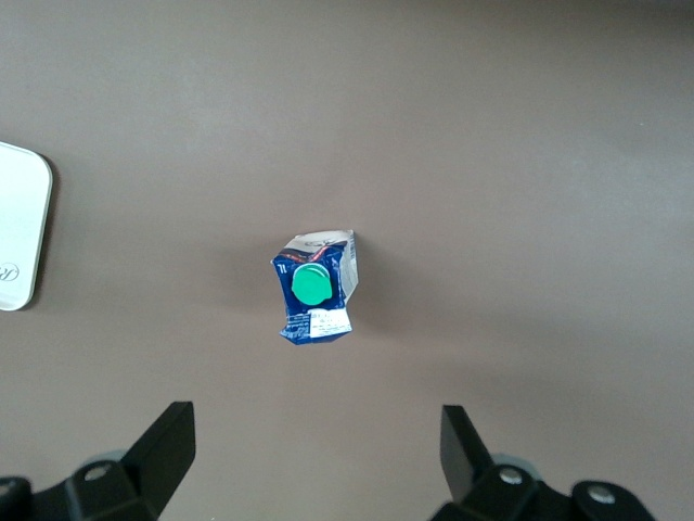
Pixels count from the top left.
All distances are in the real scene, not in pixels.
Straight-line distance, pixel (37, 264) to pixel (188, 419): 549 mm.
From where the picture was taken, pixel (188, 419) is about 145 mm away.
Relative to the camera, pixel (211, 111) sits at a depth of 518 mm.
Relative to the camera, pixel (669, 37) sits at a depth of 476 mm.
